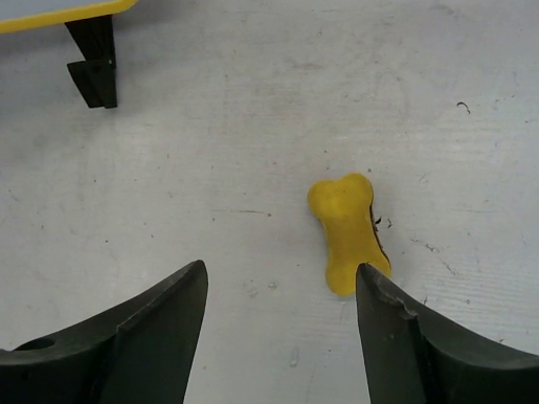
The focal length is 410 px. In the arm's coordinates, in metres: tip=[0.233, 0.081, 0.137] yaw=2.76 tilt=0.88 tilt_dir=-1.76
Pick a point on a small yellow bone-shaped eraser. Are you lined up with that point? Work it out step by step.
Small yellow bone-shaped eraser: at (340, 203)
Where the gripper would land if it went straight down: (327, 247)
Error right in the picture ~ 0.008 m
Error up in the picture ~ 0.028 m
Picture right, in the arm's axes = (cos(yaw), sin(yaw)) = (cos(2.76), sin(2.76)) = (-0.928, 0.372)
Picture up, in the arm's axes = (-sin(yaw), cos(yaw)) = (-0.372, -0.928)
Move = error right * picture right + error up * picture up = 0.008 * (-0.928, 0.372) + 0.028 * (-0.372, -0.928) = (-0.018, -0.023) m
Target = tip + move = (0.233, 0.081) + (-0.018, -0.023) = (0.215, 0.058) m
Distance to move = sqrt((-0.018)**2 + (-0.023)**2) = 0.029 m
Lined up (within 0.02 m)? 0.029 >= 0.02, so no
